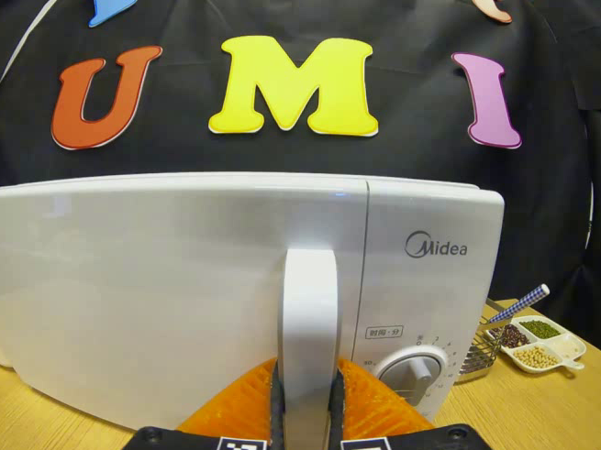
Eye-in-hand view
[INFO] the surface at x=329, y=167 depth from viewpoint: 54.6 cm
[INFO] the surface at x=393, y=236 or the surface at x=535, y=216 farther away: The surface at x=535, y=216
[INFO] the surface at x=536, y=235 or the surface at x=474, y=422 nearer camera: The surface at x=474, y=422
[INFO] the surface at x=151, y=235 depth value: 11.6 cm
